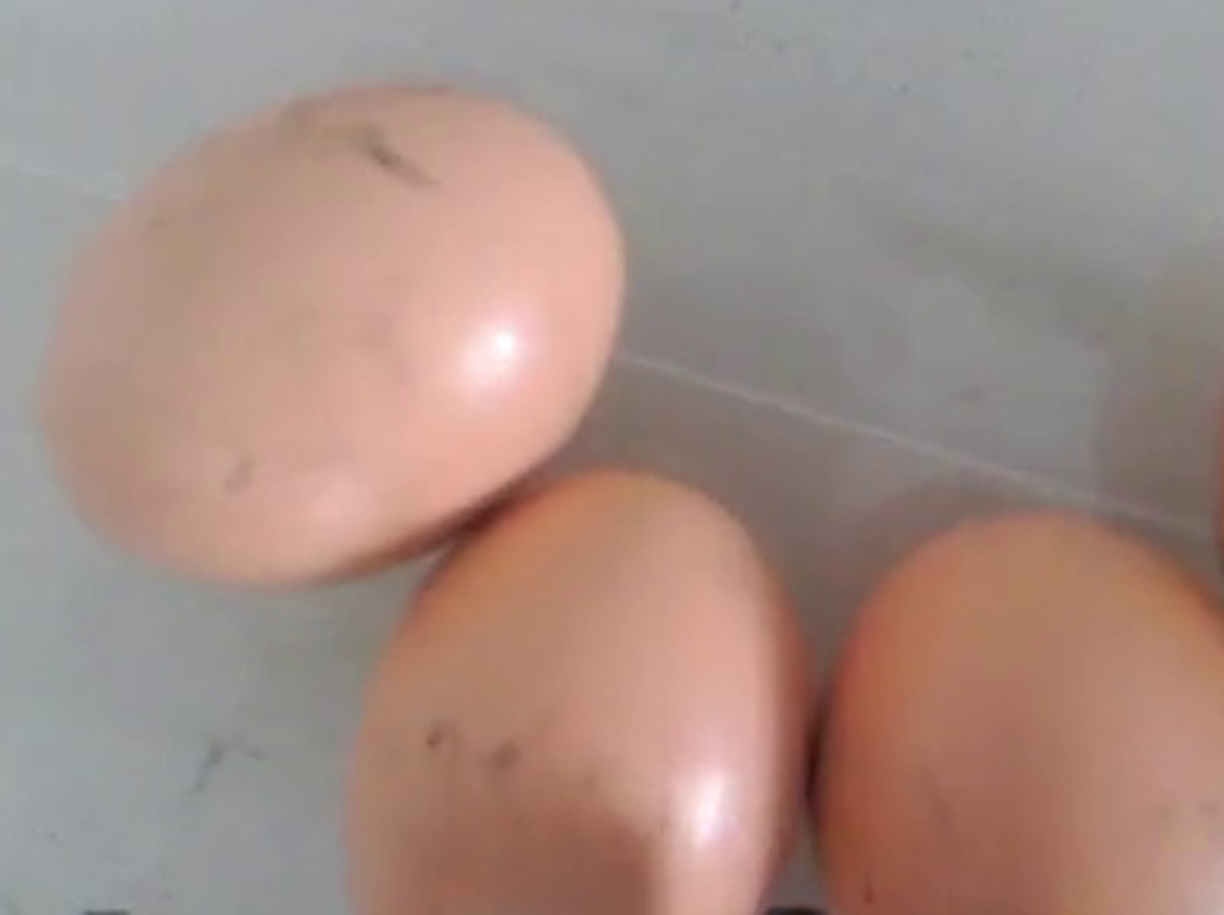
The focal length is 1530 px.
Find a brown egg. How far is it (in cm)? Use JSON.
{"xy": [580, 748], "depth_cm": 13.4}
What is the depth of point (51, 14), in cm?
17.4
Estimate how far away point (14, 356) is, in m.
0.18
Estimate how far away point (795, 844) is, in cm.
14.4
